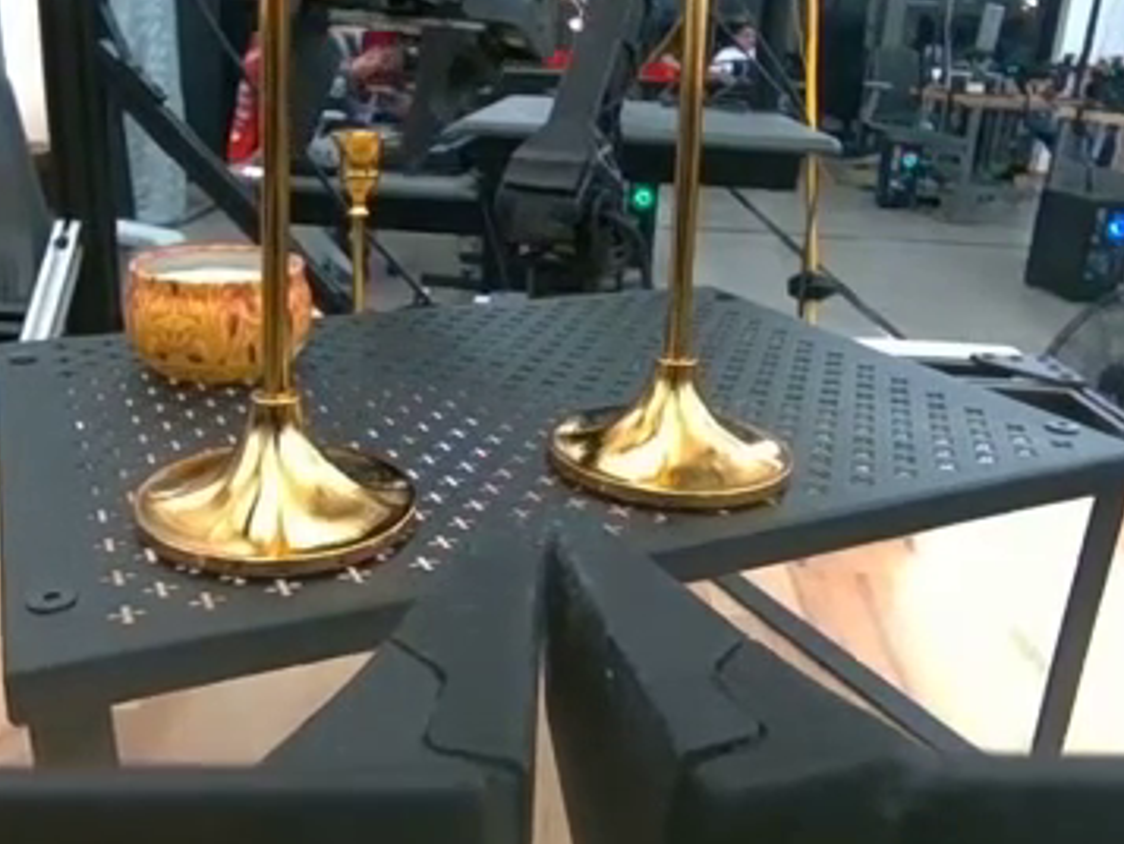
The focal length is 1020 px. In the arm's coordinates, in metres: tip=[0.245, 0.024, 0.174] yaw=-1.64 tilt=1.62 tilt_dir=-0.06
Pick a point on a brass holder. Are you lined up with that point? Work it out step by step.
Brass holder: at (653, 451)
Going straight down, the gripper lands: below the image
Offset right in the image ≈ 0.046 m
Offset up in the image ≈ 0.152 m
Image right, in the arm's axes = (cos(yaw), sin(yaw)) = (cos(-1.64), sin(-1.64)) = (-0.069, -0.998)
Image up, in the arm's axes = (-sin(yaw), cos(yaw)) = (0.998, -0.069)
Move = offset right × image right + offset up × image up = 0.046 × (-0.069, -0.998) + 0.152 × (0.998, -0.069) = (0.149, -0.056) m
Goal = tip + move = (0.245, 0.024) + (0.149, -0.056) = (0.394, -0.032) m
Distance to move = √(0.149² + (-0.056)²) = 0.159 m
Lined up (within 0.02 m)? 0.159 ≥ 0.02, so no
